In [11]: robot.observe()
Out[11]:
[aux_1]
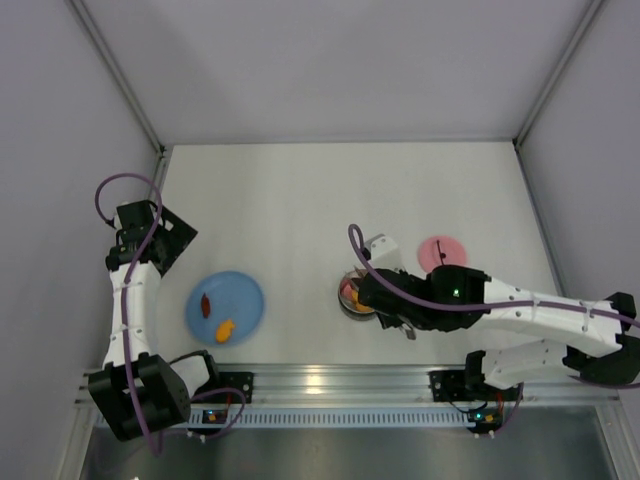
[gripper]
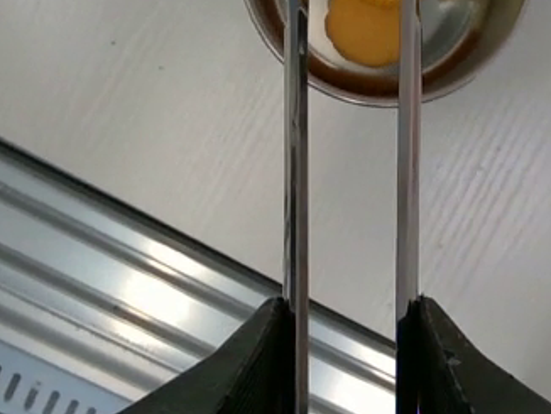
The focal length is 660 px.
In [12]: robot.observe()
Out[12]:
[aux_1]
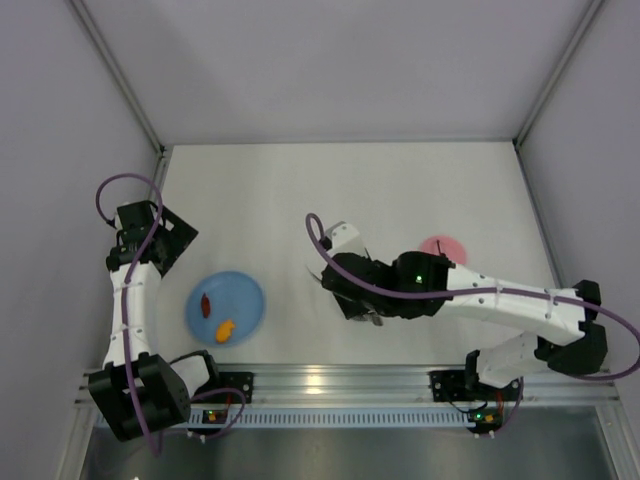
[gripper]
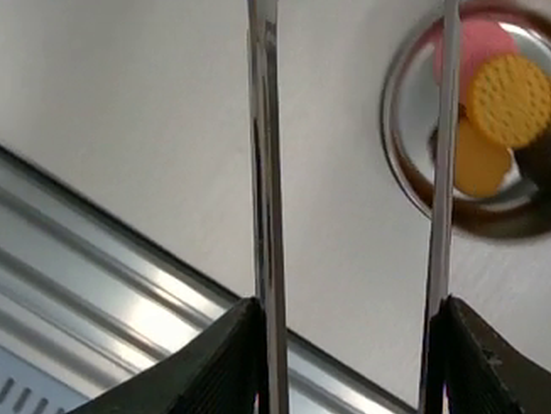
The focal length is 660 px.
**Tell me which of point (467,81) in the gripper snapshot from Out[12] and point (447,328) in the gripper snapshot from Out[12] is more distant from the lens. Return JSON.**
{"result": "point (467,81) in the gripper snapshot from Out[12]"}

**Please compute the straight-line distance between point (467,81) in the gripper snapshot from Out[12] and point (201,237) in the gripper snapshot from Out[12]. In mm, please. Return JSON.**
{"result_mm": 166}

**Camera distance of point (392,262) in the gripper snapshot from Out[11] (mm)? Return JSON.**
{"result_mm": 346}

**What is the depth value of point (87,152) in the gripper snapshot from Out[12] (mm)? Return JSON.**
{"result_mm": 376}

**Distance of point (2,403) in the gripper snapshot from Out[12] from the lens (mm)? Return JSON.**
{"result_mm": 402}

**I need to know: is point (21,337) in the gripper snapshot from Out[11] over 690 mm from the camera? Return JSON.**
{"result": false}

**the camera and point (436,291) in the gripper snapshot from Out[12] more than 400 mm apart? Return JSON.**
{"result": false}

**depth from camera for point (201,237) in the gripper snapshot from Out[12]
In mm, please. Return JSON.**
{"result_mm": 376}

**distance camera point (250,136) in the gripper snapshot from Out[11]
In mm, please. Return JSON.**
{"result_mm": 339}

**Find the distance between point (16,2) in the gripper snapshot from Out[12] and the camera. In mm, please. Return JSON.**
{"result_mm": 367}

